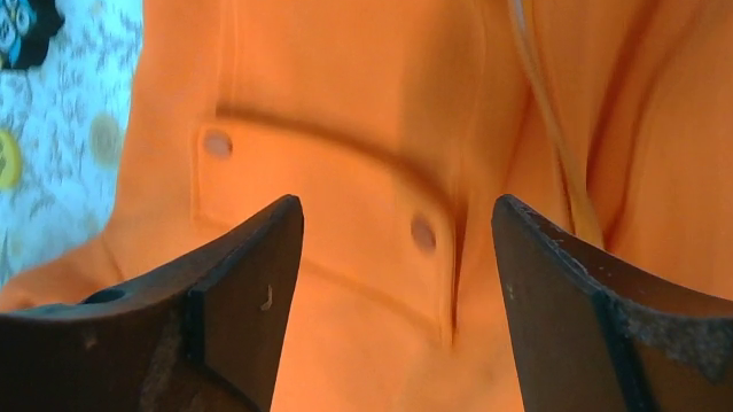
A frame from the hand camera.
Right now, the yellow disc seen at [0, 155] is 413 mm from the gripper tips.
